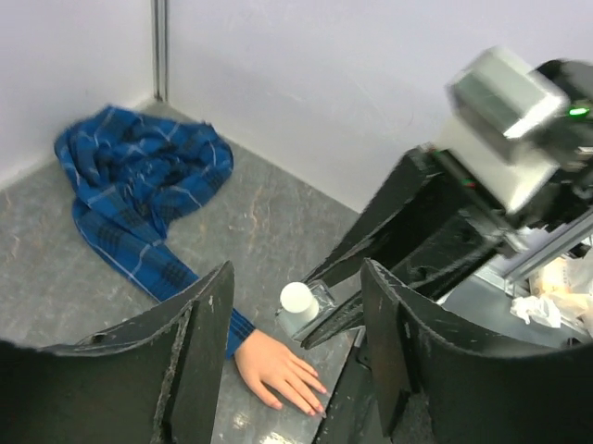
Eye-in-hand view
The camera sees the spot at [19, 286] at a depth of 571 millimeters.
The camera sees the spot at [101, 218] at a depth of 605 millimeters.
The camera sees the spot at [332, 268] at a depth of 220 millimeters.
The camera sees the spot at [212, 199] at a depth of 790 millimeters.
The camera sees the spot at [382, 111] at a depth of 763 millimeters.
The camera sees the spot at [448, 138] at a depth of 199 millimeters.
